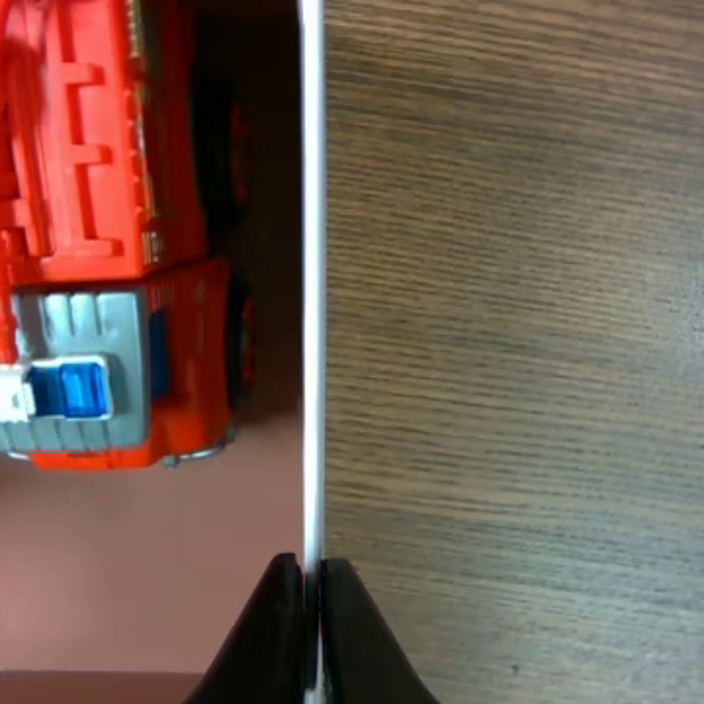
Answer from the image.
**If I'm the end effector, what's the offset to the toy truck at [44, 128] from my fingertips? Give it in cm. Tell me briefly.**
Go 4.1 centimeters to the left, 6.2 centimeters up and 2.5 centimeters forward.

